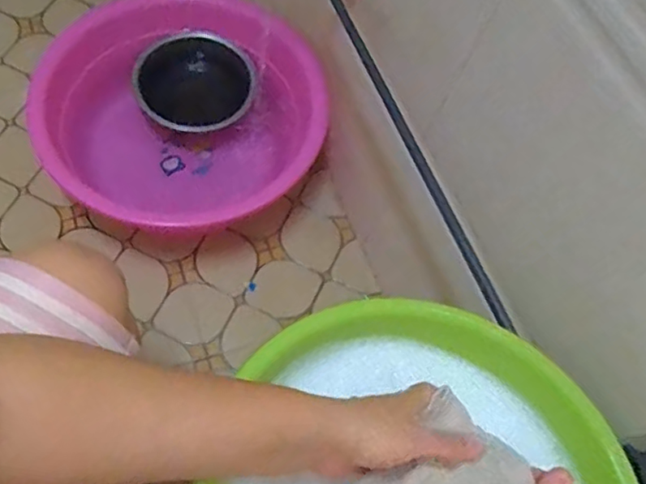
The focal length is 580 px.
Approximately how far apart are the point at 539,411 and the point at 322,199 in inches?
22.62

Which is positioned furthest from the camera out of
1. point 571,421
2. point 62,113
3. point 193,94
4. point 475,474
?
point 193,94

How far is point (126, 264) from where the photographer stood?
36.06 inches

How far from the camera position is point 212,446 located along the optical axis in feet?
1.22

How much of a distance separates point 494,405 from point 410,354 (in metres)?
0.09

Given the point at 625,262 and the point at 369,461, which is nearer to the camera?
the point at 369,461

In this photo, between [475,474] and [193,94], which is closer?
[475,474]

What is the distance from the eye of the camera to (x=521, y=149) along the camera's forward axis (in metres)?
0.59

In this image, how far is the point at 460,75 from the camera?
2.161 feet

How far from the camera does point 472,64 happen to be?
25.07 inches

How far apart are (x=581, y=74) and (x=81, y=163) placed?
0.75m

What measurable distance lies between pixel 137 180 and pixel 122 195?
37 mm

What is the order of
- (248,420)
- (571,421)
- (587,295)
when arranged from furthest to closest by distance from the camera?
(587,295)
(571,421)
(248,420)

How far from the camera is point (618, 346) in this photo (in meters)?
0.56

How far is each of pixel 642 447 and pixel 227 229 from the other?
25.10 inches

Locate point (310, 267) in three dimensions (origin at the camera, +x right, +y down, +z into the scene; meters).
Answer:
(-0.027, 0.042, 0.976)

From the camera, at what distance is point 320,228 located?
1.02 meters

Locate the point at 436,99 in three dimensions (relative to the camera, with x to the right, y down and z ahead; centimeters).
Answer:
(12.2, -16.1, 70.3)

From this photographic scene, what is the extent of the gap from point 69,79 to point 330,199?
18.71 inches

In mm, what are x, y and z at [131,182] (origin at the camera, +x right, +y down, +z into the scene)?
(-332, -103, 967)

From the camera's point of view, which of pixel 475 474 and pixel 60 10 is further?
pixel 60 10

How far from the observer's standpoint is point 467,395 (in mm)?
557

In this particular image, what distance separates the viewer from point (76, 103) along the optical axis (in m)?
0.92
